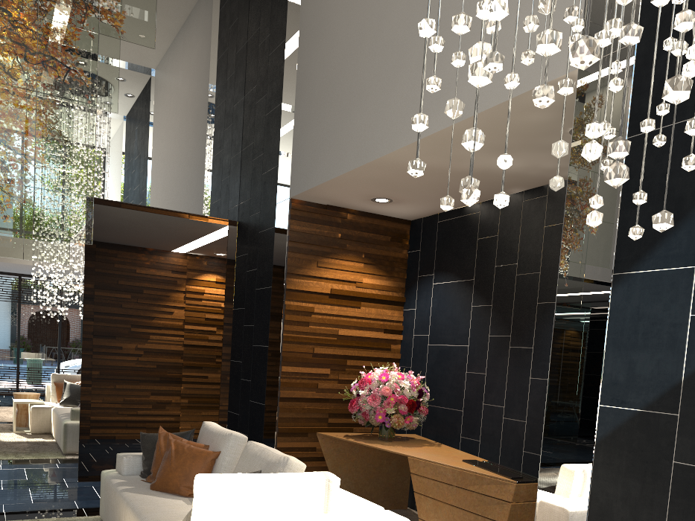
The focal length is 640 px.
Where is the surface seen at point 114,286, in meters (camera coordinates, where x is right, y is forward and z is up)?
(-3.32, 9.27, -0.36)

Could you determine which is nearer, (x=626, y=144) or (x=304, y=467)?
(x=626, y=144)

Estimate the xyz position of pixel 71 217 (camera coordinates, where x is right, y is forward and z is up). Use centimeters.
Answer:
(-228, 549, 34)

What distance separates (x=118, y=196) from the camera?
6.60m

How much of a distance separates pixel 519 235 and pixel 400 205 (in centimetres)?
121

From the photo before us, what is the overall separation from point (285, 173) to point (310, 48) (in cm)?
101

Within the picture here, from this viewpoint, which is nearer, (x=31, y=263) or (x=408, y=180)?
(x=408, y=180)

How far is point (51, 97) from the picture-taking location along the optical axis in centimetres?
554

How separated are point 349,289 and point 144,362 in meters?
4.52

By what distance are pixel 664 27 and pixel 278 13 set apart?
14.8 ft

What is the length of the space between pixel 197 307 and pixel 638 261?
26.0 ft

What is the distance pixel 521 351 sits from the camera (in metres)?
4.96

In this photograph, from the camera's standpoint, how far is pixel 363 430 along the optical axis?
20.0ft

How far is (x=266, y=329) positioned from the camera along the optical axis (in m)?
6.15

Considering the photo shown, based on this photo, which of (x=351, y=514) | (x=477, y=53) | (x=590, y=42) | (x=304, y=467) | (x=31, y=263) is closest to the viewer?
(x=590, y=42)

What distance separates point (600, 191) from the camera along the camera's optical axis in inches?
116

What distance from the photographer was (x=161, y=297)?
957 cm

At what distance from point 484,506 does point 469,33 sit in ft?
9.08

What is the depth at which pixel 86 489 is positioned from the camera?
18.9ft

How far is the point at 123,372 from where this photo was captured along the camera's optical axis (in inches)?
360

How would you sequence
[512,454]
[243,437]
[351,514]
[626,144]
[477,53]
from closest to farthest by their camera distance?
1. [626,144]
2. [477,53]
3. [351,514]
4. [243,437]
5. [512,454]

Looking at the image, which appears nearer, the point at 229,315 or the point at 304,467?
the point at 304,467

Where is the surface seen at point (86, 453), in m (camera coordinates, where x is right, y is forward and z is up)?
(-3.27, 7.66, -2.36)
